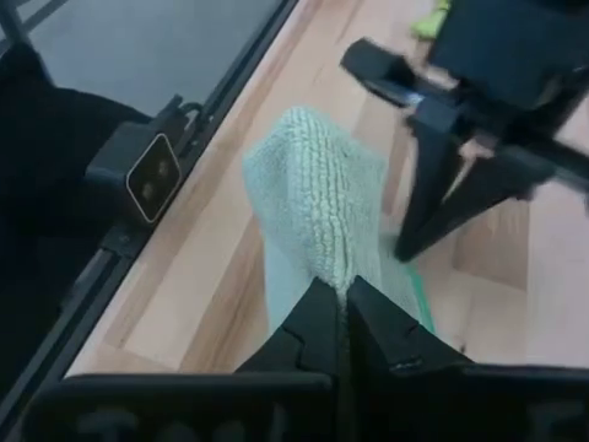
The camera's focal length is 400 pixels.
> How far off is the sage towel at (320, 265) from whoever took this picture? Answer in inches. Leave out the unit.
4.1
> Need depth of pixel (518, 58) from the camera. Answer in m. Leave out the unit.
0.143
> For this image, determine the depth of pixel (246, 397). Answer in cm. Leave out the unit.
3.4
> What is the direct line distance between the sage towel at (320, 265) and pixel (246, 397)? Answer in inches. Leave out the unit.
2.8
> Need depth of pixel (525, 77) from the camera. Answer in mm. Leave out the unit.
144
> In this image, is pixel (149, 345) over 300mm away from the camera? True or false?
False
